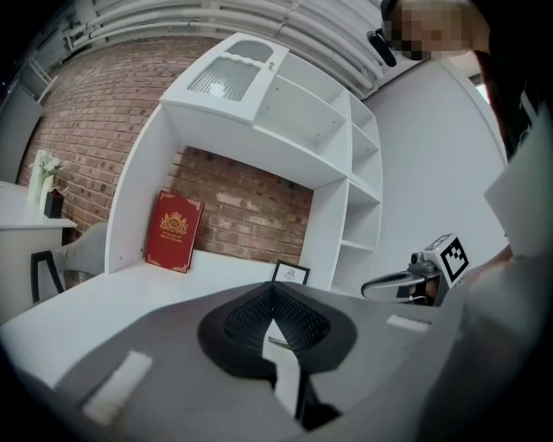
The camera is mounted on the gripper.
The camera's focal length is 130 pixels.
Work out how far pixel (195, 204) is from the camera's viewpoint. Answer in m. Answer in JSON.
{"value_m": 0.432}
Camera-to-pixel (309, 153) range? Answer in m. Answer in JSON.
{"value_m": 0.402}
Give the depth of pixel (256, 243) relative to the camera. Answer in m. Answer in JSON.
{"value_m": 0.652}
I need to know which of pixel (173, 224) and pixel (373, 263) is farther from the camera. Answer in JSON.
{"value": "pixel (373, 263)"}
